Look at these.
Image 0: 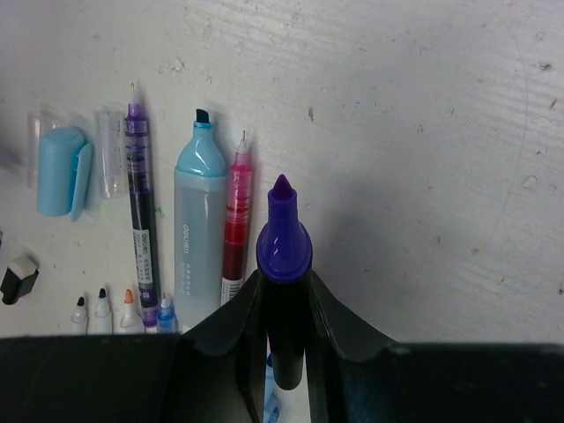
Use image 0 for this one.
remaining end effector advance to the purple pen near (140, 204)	2.4 cm.
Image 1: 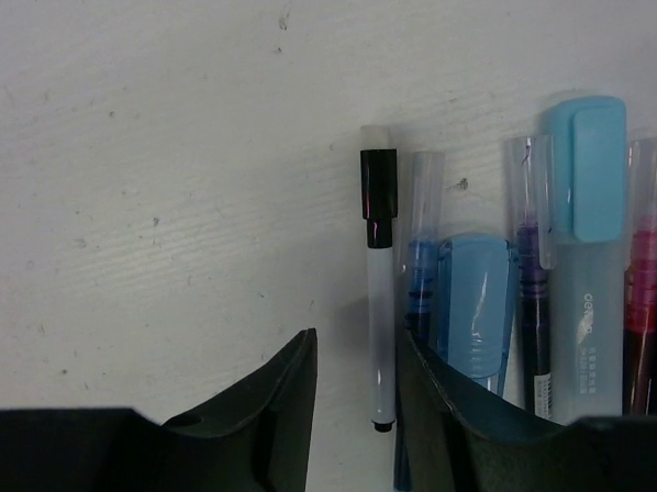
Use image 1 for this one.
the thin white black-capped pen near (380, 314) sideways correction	Right 0.9 cm.
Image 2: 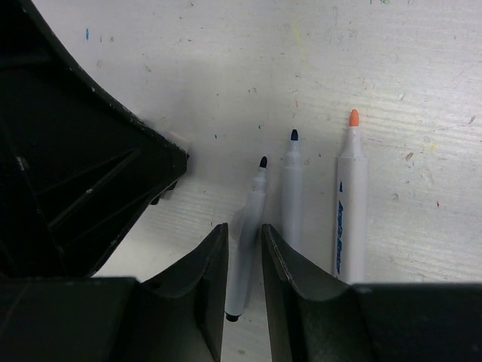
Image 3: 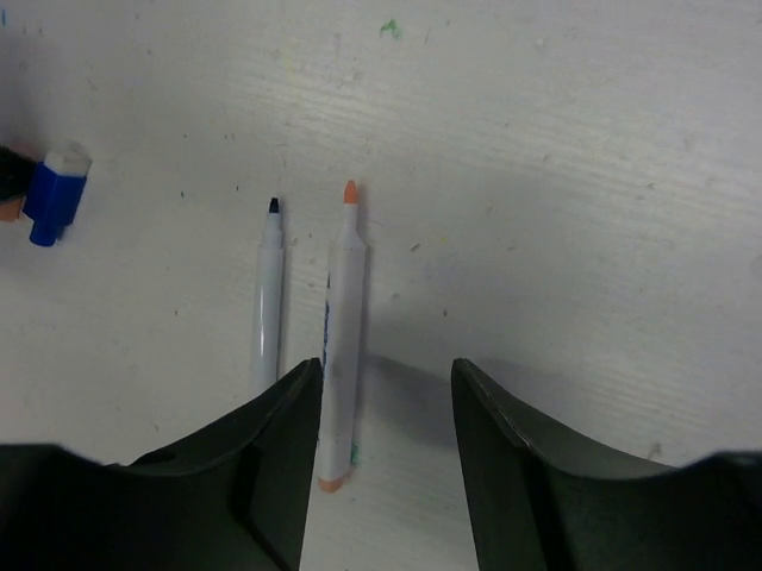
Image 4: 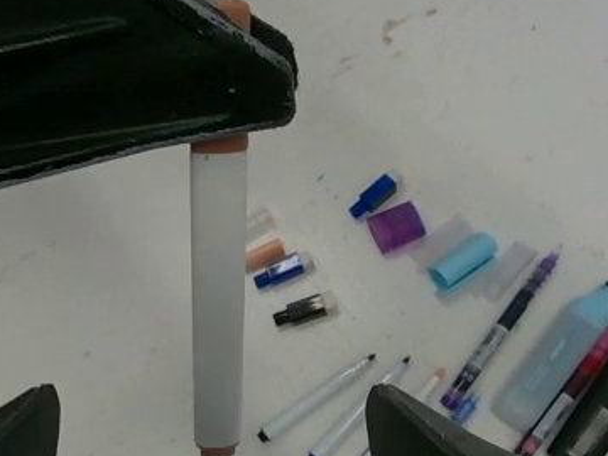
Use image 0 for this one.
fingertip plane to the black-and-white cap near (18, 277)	2.2 cm.
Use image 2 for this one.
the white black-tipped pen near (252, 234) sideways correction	Right 0.4 cm.
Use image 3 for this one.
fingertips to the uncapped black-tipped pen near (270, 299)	5.1 cm.
